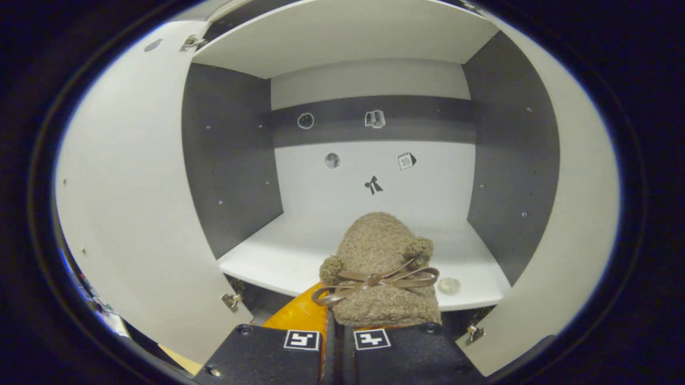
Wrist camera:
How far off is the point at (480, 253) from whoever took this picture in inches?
Roughly 10.0 inches from the viewpoint.
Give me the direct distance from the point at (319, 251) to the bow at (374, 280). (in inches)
I'd say 9.4 inches.
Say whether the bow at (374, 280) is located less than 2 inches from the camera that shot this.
Nope
